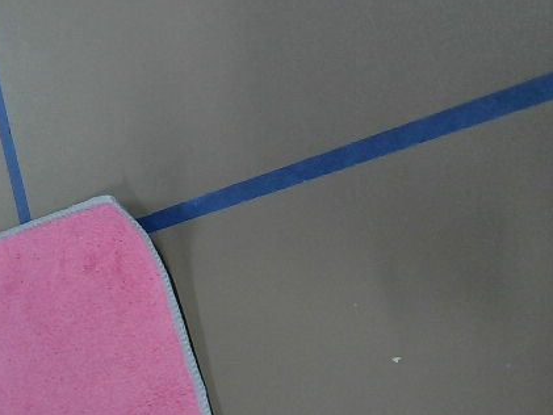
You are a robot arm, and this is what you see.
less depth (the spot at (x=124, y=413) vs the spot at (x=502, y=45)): The spot at (x=502, y=45)
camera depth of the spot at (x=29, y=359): 364mm
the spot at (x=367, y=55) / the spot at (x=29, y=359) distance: 267mm
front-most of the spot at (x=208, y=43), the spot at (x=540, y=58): The spot at (x=540, y=58)
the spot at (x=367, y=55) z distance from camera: 276mm
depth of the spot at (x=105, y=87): 340mm
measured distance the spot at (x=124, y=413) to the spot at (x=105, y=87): 184mm
